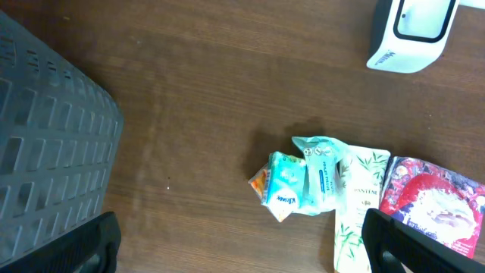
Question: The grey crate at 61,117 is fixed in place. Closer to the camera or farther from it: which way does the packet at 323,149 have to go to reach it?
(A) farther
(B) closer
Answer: B

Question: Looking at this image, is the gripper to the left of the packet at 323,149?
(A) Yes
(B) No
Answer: A

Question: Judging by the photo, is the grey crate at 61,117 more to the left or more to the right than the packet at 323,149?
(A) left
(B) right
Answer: A

